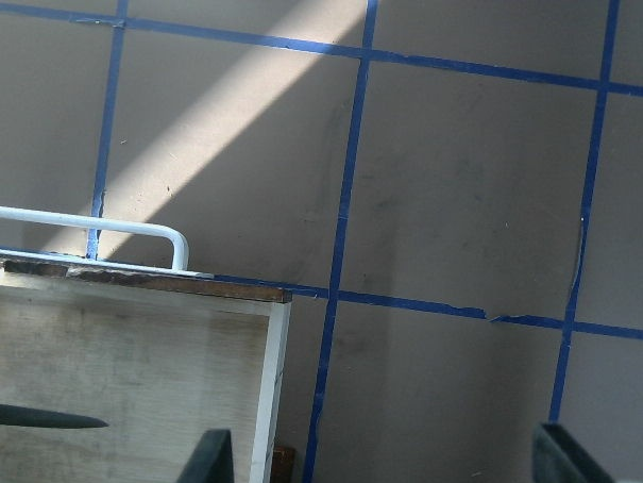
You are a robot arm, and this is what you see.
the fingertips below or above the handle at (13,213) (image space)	below
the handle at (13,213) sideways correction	253 mm to the left
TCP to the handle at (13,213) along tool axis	206 mm
